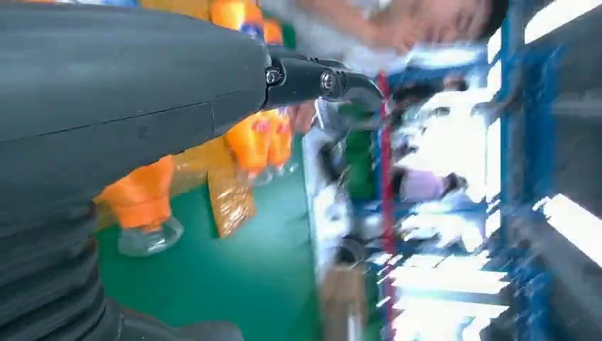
So how far away from us is the spot at pixel (115, 226) in this picture? Answer: roughly 0.332 metres
distance from the spot at pixel (136, 243) to the spot at pixel (115, 226)? Answer: roughly 0.029 metres
distance camera the spot at pixel (136, 243) Answer: roughly 0.341 metres
